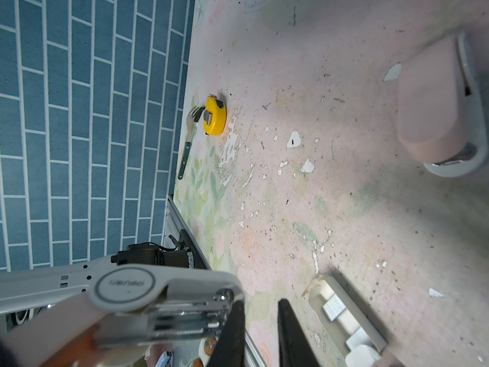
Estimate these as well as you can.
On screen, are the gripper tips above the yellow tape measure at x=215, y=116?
No.

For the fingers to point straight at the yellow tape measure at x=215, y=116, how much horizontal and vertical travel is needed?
6.8 cm to the left and 3.7 cm up.

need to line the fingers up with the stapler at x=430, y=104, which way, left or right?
right

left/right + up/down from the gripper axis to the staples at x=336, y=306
You'd move 6.6 cm to the right and 6.8 cm down.

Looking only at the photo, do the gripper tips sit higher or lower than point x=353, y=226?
In the photo, the gripper tips appear lower than point x=353, y=226.

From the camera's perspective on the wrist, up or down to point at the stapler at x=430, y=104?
Up.

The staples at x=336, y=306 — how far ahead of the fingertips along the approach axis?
5.0 cm in the pointing direction.

